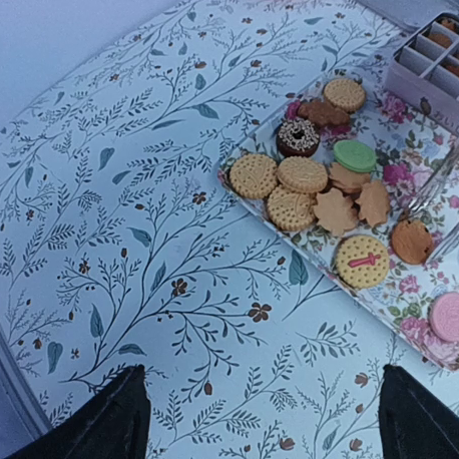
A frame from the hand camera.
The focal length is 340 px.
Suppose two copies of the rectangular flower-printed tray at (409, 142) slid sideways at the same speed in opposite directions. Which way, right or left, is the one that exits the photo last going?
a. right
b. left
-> b.
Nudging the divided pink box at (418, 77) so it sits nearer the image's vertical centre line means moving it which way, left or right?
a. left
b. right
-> a.
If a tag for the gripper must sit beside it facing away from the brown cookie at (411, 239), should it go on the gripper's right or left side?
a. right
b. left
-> b.
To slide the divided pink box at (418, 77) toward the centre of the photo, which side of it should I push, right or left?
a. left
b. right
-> b.
